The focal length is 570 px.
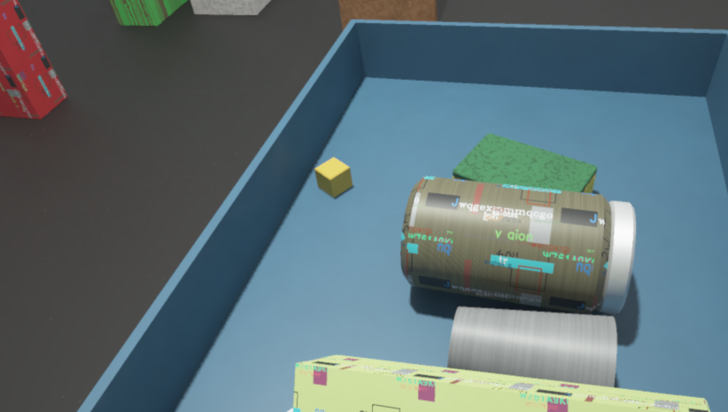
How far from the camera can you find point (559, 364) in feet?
1.08

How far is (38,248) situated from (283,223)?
121.7 cm

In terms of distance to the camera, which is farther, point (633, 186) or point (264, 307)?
point (633, 186)

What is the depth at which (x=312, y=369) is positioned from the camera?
27.2cm

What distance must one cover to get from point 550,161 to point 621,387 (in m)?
0.21

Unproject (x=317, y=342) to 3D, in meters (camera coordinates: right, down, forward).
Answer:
(-0.035, 0.102, 0.428)

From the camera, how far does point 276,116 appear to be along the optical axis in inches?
71.67

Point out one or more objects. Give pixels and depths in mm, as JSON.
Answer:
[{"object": "block", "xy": [333, 177], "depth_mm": 535}, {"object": "jar", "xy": [519, 244], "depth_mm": 380}, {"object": "cup", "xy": [535, 345], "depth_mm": 338}]

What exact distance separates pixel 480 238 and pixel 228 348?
8.10 inches

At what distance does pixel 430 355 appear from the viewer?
409mm

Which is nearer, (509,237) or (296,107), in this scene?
(509,237)

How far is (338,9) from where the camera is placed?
2.39 meters

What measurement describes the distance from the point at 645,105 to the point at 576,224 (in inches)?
12.00

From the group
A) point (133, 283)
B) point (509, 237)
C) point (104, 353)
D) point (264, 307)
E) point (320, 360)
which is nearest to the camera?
point (320, 360)

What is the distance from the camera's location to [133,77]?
212.9cm

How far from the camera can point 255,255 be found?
1.624 ft

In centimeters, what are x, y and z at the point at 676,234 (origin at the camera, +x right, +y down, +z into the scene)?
(25.7, 2.3, 46.9)

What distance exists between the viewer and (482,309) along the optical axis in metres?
0.37
